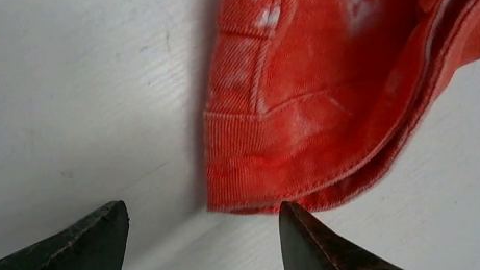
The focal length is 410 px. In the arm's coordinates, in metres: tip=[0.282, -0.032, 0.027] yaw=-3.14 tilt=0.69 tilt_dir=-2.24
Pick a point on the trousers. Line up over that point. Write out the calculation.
Trousers: pixel (308, 109)
Spot straight below the gripper: (186, 197)
Offset right in the picture ≈ 0.047 m
Offset up in the picture ≈ 0.033 m
Picture right, in the arm's axes = (cos(yaw), sin(yaw)) = (cos(-3.14), sin(-3.14)) = (-1.000, -0.002)
Picture up, in the arm's axes = (-sin(yaw), cos(yaw)) = (0.002, -1.000)
Move = offset right × picture right + offset up × picture up = 0.047 × (-1.000, -0.002) + 0.033 × (0.002, -1.000) = (-0.047, -0.033) m
Target = tip + move = (0.282, -0.032) + (-0.047, -0.033) = (0.235, -0.065) m
Distance to move = √((-0.047)² + (-0.033)²) = 0.057 m
Lined up already (within 0.02 m)? 0.057 ≥ 0.02, so no
